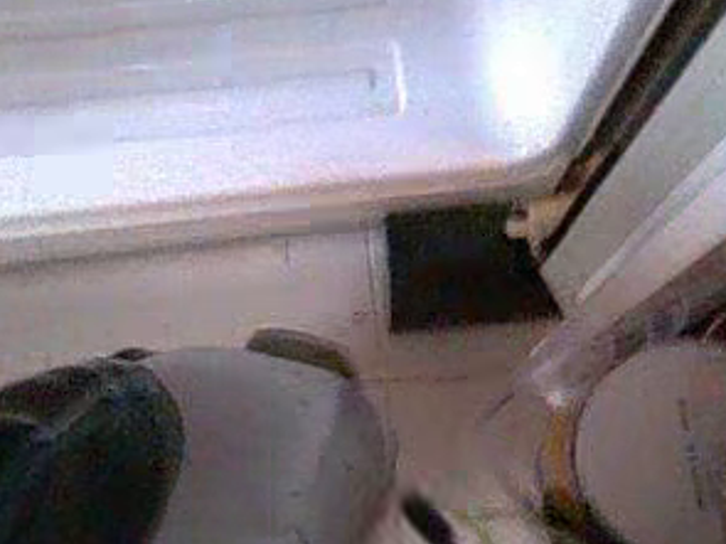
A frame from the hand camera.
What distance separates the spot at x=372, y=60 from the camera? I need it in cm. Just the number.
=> 39.4
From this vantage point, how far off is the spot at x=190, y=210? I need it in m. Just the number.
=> 0.385
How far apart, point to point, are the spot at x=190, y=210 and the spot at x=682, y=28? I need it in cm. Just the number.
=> 20.7
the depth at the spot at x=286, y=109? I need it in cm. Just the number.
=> 39.0
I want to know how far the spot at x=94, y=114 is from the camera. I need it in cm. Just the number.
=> 39.2
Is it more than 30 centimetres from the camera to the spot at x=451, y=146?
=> yes
